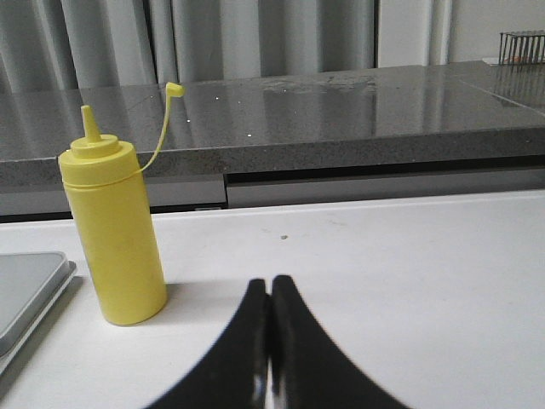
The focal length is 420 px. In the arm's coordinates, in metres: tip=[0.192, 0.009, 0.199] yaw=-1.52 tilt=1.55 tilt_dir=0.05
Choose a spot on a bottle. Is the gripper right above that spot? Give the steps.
Bottle: pixel (113, 231)
Going straight down, the gripper lands: below the image
Offset right in the image: about -0.144 m
Offset up in the image: about 0.221 m
Image right, in the arm's axes = (cos(yaw), sin(yaw)) = (cos(-1.52), sin(-1.52)) = (0.051, -0.999)
Image up, in the arm's axes = (-sin(yaw), cos(yaw)) = (0.999, 0.051)
Move = offset right * image right + offset up * image up = -0.144 * (0.051, -0.999) + 0.221 * (0.999, 0.051) = (0.213, 0.155) m
Target = tip + move = (0.192, 0.009) + (0.213, 0.155) = (0.405, 0.164) m
Length of the move = sqrt(0.213^2 + 0.155^2) = 0.263 m
Lined up (within 0.02 m)? 0.263 >= 0.02, so no
